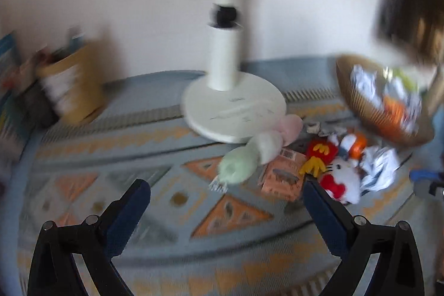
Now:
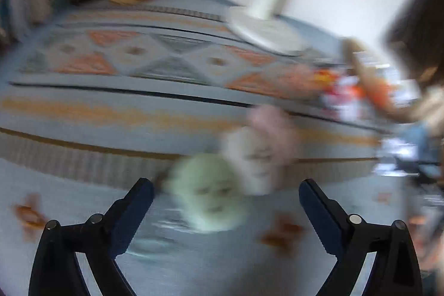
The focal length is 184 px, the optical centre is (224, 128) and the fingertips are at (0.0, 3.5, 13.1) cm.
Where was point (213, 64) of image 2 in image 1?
[176, 205]
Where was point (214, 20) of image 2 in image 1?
[173, 117]
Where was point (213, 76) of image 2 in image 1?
[179, 226]
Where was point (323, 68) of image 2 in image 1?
[318, 139]
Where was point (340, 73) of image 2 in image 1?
[339, 135]
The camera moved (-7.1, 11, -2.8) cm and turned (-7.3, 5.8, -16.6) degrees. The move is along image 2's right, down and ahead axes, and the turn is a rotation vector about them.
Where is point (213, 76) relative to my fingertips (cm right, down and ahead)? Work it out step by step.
In image 1: (179, 226)
Lens distortion: too large to triangulate
Depth: about 18.9 cm
Right of the camera = (x - centre x) * depth / focal length = (213 - 224) * 18.9 / 184 = -1.1 cm
Down from the camera = (y - centre y) * depth / focal length = (76 - 128) * 18.9 / 184 = -5.3 cm
Offset = (right, down, depth) - fingertips = (-1.1, -5.3, 18.9) - (0.0, 3.5, 13.1) = (-1.1, -8.8, 5.8) cm
Between the fingers? no
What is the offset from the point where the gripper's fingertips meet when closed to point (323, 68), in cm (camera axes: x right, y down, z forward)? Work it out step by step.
In image 1: (318, 139)
Lens distortion: too large to triangulate
Depth: about 24.5 cm
Right of the camera: about 15.4 cm
Down from the camera: about -9.2 cm
Offset = (right, down, depth) - fingertips = (15.4, -9.2, 24.5) - (0.0, 3.5, 13.1) = (15.4, -12.7, 11.4) cm
Between the fingers? no
